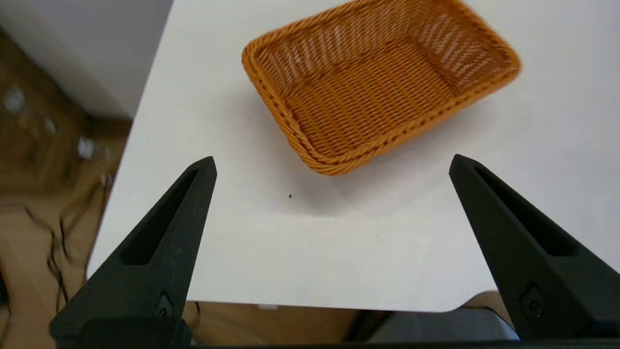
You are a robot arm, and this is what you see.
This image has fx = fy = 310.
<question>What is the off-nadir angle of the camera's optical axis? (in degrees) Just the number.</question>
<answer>24</answer>
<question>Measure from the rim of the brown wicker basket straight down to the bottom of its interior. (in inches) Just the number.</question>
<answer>3</answer>
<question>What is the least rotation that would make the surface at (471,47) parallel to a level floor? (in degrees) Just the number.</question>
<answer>76</answer>
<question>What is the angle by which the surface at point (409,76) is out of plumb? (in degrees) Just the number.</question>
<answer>88</answer>
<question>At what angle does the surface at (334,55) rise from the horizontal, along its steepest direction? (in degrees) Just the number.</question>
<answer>73</answer>
